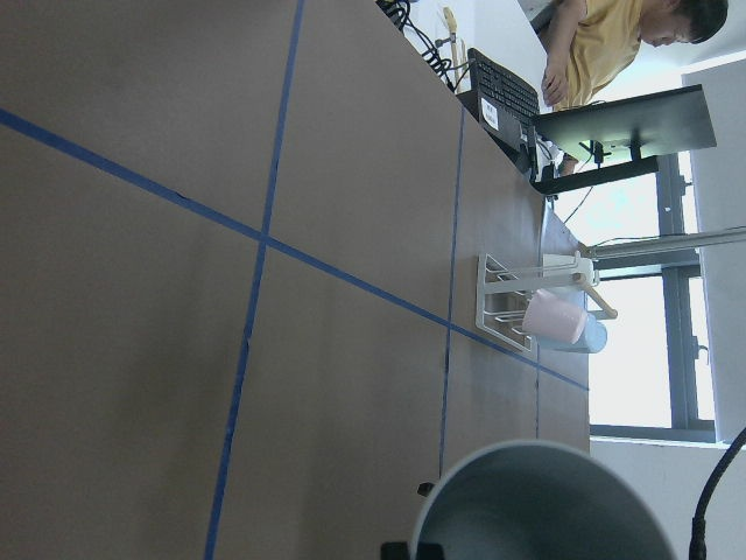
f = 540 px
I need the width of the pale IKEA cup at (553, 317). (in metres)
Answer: 0.066 metres
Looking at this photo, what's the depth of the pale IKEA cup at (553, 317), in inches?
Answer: 33.9 inches
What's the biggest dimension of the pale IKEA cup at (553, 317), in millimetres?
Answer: 93 millimetres
